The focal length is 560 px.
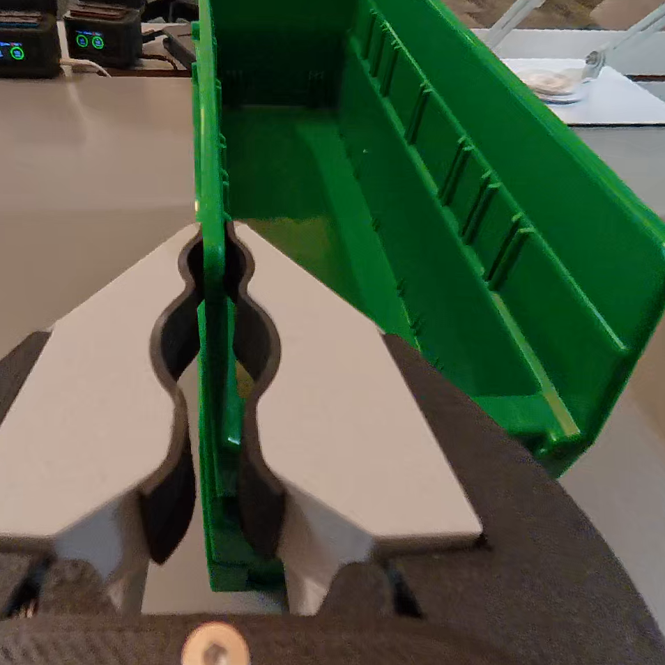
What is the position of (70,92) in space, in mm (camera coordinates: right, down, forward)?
(-263, -243, 503)

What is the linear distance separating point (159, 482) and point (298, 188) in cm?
25.8

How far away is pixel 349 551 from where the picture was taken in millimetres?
70

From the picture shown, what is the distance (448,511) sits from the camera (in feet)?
0.242

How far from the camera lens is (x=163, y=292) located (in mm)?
100

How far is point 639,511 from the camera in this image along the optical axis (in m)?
0.295

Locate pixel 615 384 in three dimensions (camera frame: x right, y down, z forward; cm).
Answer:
(6.8, 1.1, 15.9)

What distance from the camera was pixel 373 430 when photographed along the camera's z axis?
0.082m

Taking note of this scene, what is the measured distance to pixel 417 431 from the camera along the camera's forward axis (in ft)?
0.271

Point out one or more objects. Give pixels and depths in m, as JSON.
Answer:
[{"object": "green bin", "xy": [462, 188], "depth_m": 0.221}]

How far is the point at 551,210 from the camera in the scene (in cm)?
17.8

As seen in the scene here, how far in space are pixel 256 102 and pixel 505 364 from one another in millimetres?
255

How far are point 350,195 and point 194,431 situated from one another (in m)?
0.151

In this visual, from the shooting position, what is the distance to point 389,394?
0.288ft
